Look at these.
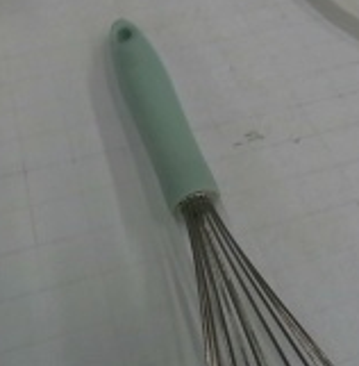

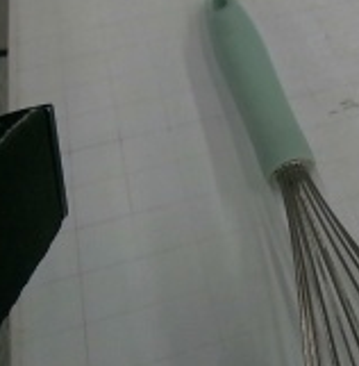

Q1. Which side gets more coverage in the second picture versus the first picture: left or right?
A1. left

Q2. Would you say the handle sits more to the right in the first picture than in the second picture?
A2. no

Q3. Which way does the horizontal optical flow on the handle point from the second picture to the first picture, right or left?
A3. left

